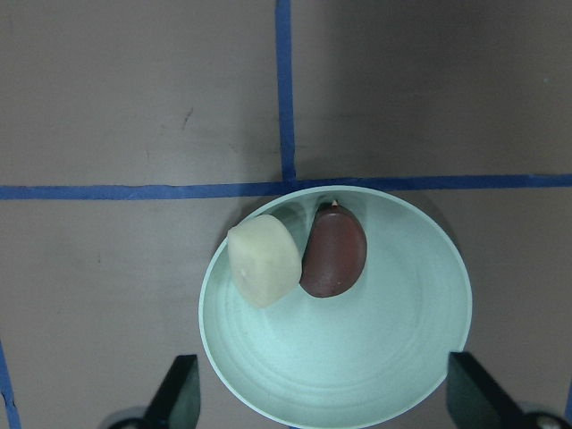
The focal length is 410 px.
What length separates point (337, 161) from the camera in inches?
11.78

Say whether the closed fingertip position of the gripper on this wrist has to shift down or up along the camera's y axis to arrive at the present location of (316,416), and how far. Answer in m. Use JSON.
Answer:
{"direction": "down", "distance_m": 0.105}

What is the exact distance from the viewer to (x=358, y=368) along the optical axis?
1.119 ft

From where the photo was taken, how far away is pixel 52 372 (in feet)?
1.129

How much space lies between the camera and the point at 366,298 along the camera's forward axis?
1.068 feet

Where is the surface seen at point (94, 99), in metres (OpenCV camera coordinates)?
(-0.134, -0.081, 0.286)

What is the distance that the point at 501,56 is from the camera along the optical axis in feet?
0.923

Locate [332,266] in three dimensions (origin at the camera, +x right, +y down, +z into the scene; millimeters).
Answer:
(30, 34, 276)

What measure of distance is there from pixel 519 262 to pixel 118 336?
0.324m

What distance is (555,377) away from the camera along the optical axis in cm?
35.1

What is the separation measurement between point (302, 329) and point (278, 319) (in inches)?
0.84

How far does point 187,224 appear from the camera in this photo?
31.1 centimetres

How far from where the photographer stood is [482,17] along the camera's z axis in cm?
27.5

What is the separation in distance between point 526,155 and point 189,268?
10.39 inches

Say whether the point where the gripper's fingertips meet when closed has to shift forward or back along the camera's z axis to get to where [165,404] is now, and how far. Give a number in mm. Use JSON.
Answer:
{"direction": "back", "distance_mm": 46}

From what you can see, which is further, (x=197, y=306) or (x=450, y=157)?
(x=197, y=306)

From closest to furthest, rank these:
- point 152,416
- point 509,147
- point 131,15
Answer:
point 152,416
point 131,15
point 509,147

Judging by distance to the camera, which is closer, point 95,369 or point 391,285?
point 391,285

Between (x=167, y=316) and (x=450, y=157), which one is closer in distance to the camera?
(x=450, y=157)

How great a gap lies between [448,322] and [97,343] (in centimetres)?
28.0

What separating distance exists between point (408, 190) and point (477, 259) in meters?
0.079

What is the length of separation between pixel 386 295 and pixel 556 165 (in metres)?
0.156

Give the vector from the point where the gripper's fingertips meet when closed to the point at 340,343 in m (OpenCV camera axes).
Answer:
(0.030, 0.046, 0.176)

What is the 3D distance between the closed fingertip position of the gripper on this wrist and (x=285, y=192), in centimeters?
16.4

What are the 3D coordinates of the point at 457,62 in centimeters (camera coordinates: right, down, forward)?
(11.5, -10.5, 28.2)

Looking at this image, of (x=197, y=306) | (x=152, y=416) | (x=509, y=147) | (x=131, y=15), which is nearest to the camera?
(x=152, y=416)

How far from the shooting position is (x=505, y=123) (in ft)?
0.962
